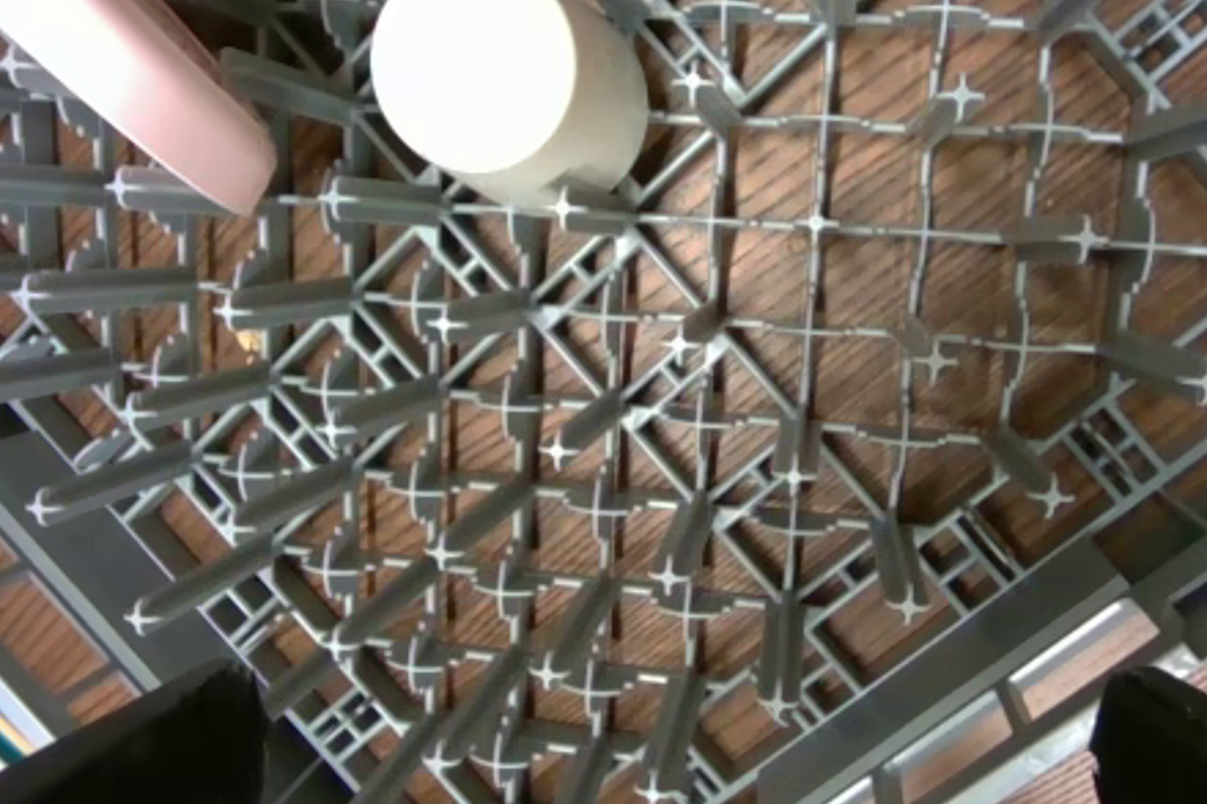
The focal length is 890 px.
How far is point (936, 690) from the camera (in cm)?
32.1
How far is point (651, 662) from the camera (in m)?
0.373
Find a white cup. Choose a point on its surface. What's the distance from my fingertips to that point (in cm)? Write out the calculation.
Where the fingertips would meet: at (676, 713), depth ≈ 9.5 cm
White cup: at (506, 72), depth ≈ 23.8 cm
Ahead = object depth - fingertip depth = 23.8 - 9.5 = 14.3 cm
Right of the fingertips ≈ -4.6 cm
Down from the fingertips ≈ -11.9 cm
Total distance = √(ahead² + right² + down²) = √(14.3² + (-4.6)² + (-11.9)²) = 19.2 cm
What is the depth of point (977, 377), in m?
0.335
